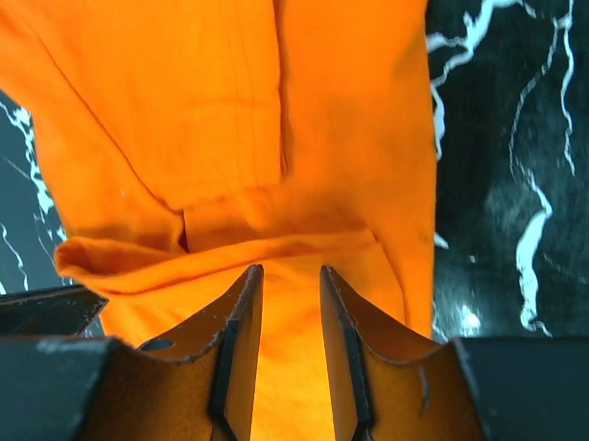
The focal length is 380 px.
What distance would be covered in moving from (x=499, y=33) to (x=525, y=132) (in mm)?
35

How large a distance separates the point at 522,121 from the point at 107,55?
0.583ft

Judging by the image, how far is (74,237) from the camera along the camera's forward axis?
7.73 inches

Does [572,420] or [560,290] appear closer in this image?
[572,420]

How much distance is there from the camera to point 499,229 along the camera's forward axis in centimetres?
14.3

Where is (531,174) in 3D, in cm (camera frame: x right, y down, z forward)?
(8.5, -1.6, 13.4)

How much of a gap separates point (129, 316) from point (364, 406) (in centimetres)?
18.9

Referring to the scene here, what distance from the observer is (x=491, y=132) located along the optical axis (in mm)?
134

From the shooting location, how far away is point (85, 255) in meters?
0.193

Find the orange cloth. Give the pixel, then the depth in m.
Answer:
[271,116], 0.153 m

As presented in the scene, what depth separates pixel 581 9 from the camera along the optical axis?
0.380 feet

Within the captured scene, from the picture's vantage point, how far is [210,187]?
168mm

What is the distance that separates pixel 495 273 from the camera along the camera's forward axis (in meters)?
0.149

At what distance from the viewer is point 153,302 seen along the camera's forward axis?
18.1 centimetres

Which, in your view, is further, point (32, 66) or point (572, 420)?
point (32, 66)

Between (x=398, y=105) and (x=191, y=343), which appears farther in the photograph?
(x=398, y=105)

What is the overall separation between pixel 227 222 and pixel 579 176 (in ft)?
0.453

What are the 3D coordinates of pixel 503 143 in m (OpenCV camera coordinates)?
(0.075, -0.028, 0.134)
